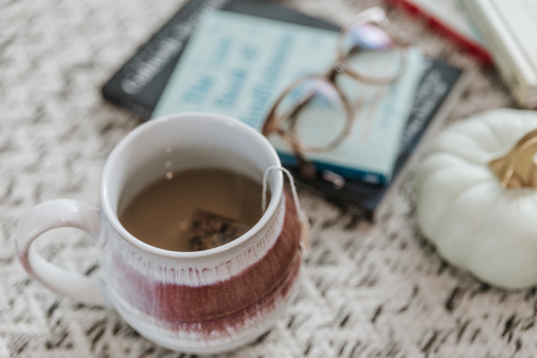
Q1. how long the teal book cover is? In centimetres, please.
A1. 16.6 centimetres

Q2. open gripper how much for the eyeglass lens located at (313, 112)? In centimetres, please.
A2. 4.9 centimetres

Q3. Q: distance between the eyeglass lens located at (313, 112) and the teal book cover located at (268, 68)? In centimetres, please.
A3. 4.9 centimetres

